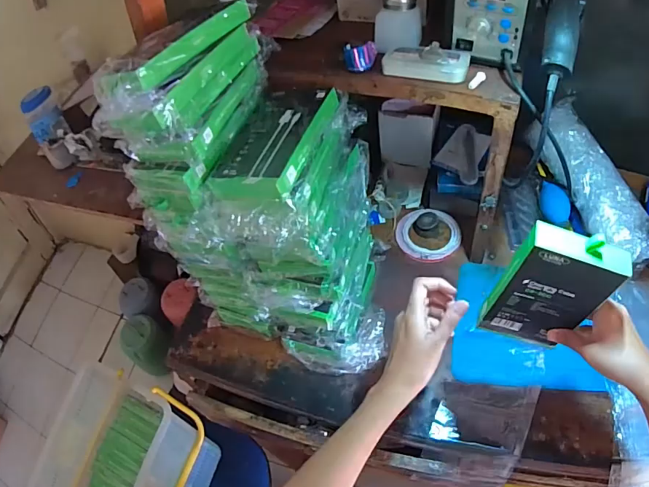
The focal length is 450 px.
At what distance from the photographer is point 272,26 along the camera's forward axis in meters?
0.59

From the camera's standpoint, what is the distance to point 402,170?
801mm

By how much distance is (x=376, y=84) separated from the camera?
495mm

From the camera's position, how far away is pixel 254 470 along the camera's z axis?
2.745 feet

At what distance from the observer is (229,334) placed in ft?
2.15

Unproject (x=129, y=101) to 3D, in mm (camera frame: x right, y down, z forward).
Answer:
(-189, -129, 377)

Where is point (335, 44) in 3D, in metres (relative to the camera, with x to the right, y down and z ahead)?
(0.003, -0.258, 0.546)

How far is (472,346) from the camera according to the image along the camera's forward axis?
1.886 ft

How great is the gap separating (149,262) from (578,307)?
1402 millimetres

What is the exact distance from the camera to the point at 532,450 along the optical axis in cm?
47.7

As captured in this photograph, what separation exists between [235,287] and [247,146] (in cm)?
20.0

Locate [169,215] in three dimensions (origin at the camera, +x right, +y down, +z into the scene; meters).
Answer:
(-0.182, -0.033, 0.497)

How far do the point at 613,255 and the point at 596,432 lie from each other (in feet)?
1.05

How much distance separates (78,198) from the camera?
939 mm

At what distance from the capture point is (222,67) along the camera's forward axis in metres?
0.44
